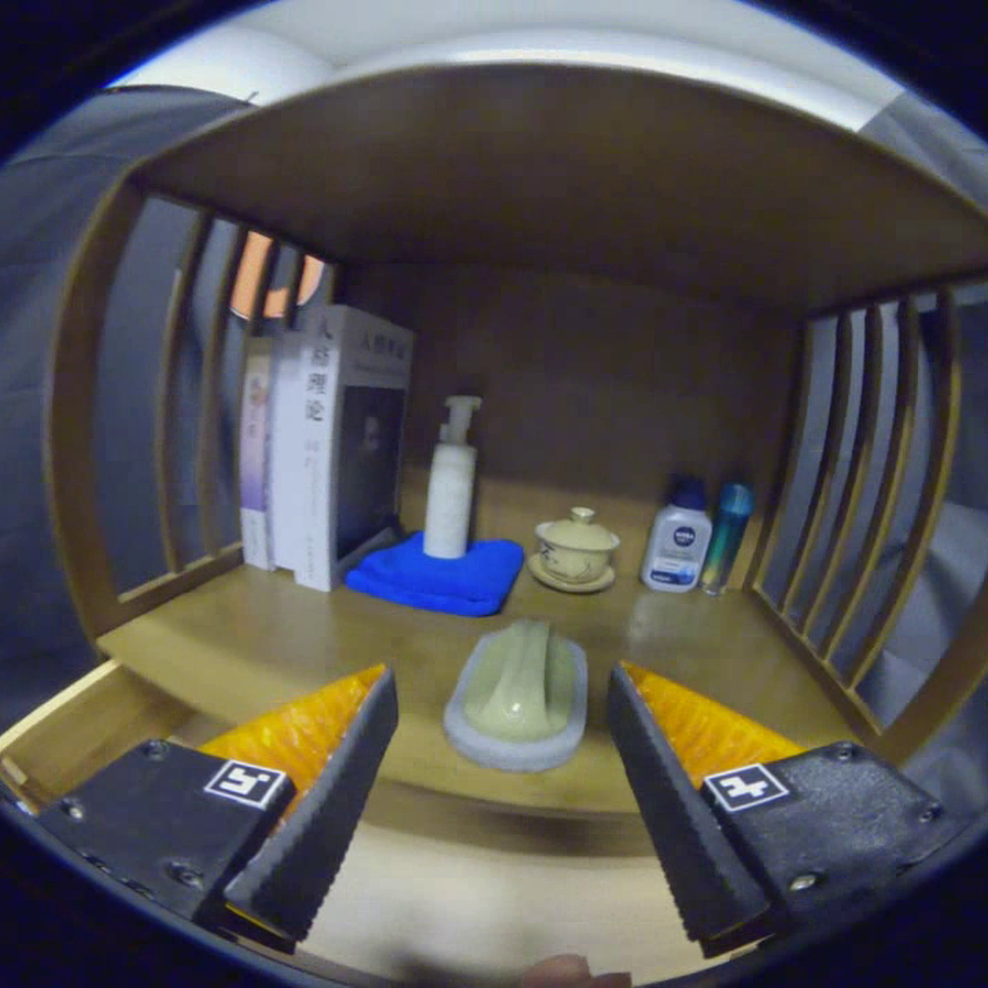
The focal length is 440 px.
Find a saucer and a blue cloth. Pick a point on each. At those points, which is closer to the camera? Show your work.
Saucer: pixel (534, 564), depth: about 44.0 cm
Blue cloth: pixel (400, 574), depth: about 36.7 cm
Depths: 36.7 < 44.0
Closer to the camera: blue cloth
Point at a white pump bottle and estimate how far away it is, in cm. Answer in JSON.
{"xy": [454, 454], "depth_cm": 43.3}
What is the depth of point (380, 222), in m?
0.290
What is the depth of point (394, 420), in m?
0.440
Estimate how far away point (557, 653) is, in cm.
23.0
